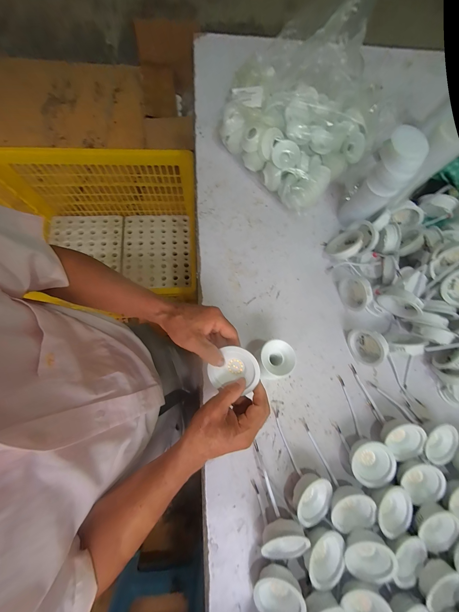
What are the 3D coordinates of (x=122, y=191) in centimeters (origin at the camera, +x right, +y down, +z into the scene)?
(-53.2, -57.0, 110.6)

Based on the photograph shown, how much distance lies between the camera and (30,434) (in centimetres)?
18.4

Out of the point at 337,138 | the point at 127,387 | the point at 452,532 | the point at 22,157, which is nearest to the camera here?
the point at 127,387

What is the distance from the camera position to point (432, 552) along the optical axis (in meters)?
0.35

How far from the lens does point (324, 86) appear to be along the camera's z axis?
55.1 cm

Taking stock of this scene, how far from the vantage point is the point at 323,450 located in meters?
0.40

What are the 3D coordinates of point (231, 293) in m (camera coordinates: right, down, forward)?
(0.004, -0.025, 0.459)

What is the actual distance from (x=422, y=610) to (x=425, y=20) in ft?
7.86

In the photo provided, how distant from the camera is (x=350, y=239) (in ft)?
1.57

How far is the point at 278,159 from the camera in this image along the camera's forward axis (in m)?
0.48

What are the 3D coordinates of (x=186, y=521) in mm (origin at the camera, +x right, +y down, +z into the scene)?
(-183, 921, 952)

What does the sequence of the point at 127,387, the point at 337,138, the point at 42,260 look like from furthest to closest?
the point at 337,138, the point at 127,387, the point at 42,260

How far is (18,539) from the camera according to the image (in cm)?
17.2

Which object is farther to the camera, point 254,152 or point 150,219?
point 150,219

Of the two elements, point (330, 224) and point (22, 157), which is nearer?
point (330, 224)

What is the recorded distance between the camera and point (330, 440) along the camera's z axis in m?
0.40

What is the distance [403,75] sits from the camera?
691 mm

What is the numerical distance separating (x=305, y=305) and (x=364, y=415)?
0.758 ft

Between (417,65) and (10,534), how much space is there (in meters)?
1.25

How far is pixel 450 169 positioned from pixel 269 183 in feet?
1.45

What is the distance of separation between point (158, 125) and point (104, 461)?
5.070 ft

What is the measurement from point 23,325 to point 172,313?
14.7 cm

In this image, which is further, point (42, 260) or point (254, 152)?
point (254, 152)
